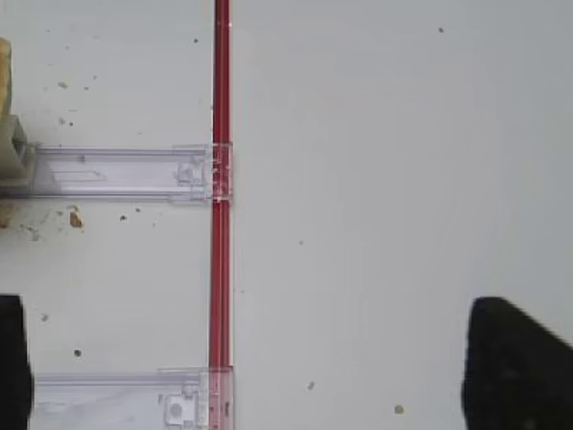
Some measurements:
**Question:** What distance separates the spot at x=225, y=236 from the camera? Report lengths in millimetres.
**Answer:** 388 mm.

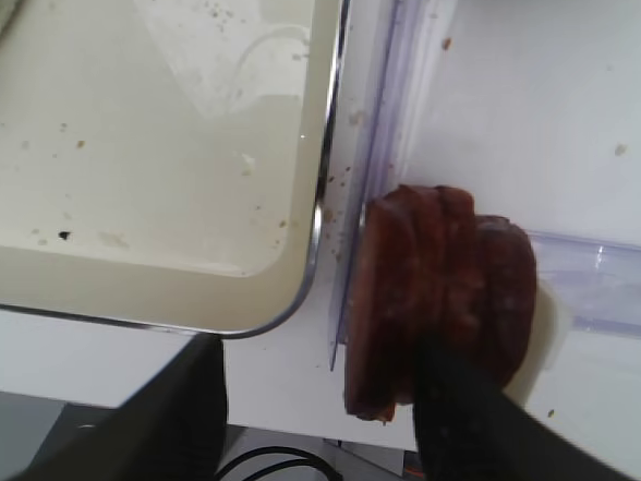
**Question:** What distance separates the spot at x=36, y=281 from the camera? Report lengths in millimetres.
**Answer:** 187 mm.

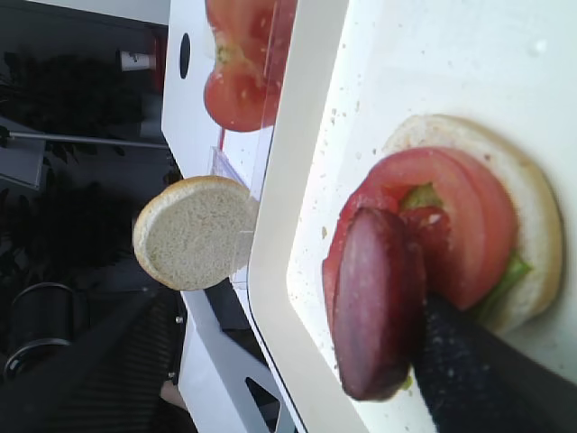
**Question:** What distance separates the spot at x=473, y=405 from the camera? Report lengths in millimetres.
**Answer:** 86 mm.

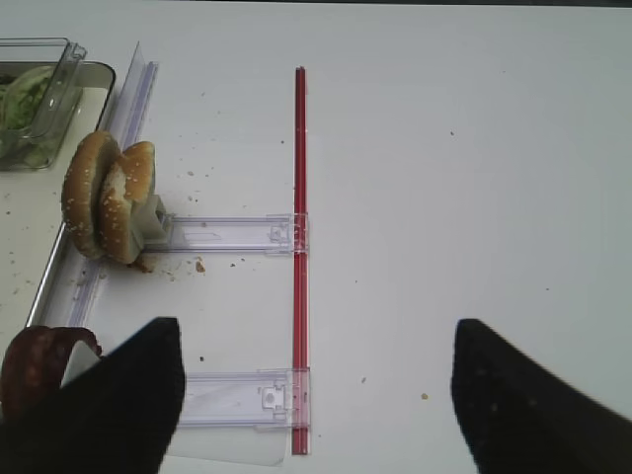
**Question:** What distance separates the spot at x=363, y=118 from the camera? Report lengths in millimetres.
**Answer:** 500 mm.

